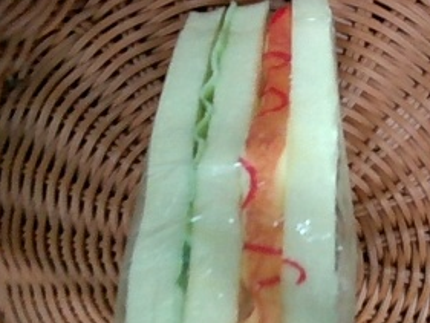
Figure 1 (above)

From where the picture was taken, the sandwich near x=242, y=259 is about 0.14 metres away.
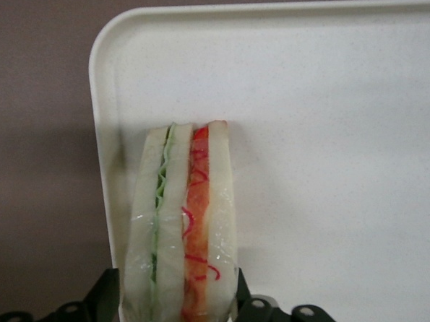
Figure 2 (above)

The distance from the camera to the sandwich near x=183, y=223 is 0.12 metres.
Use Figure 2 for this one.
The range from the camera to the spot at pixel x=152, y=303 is 0.11 metres.
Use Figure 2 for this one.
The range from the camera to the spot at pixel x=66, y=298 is 0.21 metres.
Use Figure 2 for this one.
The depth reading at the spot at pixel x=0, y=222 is 0.19 metres.
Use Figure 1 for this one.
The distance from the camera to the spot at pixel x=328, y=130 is 0.15 metres.
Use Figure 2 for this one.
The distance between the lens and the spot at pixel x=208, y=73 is 0.17 metres.
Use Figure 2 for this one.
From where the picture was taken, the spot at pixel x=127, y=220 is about 0.19 metres away.
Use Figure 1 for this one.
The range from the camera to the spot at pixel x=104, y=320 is 0.24 metres.
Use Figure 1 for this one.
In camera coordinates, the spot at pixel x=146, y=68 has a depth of 0.21 metres.
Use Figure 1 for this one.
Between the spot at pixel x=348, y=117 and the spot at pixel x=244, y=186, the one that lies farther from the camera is the spot at pixel x=348, y=117.
